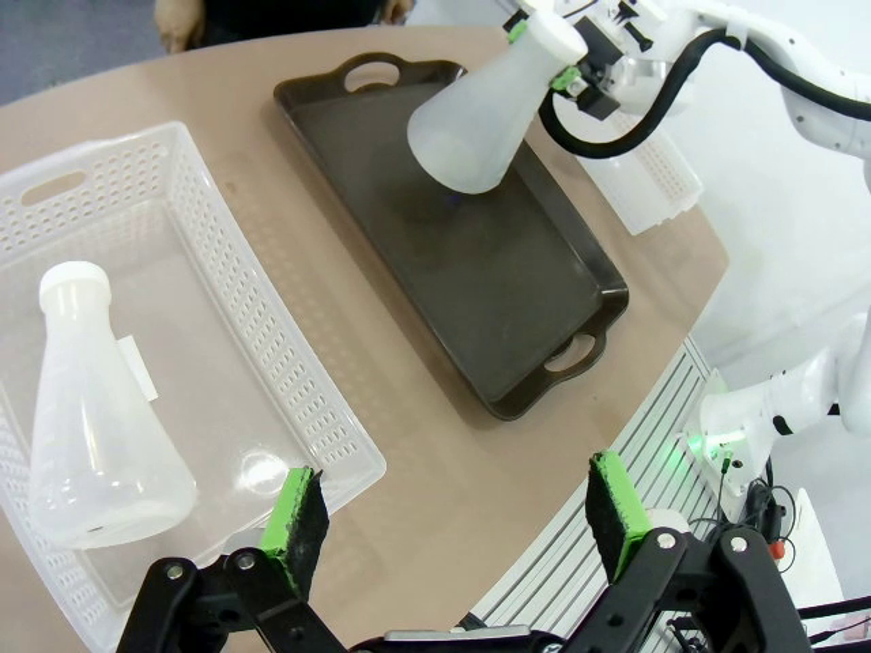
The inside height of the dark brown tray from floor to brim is 1.0 in.
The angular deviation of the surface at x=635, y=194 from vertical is 1 deg.
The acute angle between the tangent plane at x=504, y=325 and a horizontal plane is 1 deg.
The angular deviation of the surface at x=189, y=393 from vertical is 89 deg.
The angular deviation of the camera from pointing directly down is 37 deg.
